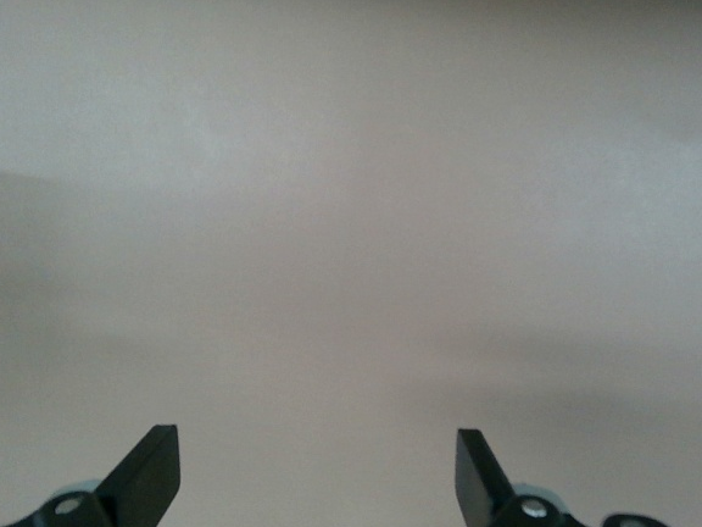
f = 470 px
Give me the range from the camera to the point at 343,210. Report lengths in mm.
Somewhere near 535 mm.

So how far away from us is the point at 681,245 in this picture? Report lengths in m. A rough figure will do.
That's 0.52 m.

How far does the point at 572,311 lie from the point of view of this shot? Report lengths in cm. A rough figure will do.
It's roughly 53 cm from the lens.

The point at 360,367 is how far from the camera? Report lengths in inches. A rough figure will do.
Estimated at 22 in.

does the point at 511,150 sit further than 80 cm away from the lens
nope

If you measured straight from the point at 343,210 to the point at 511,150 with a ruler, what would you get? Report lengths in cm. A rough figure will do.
That's roughly 20 cm.

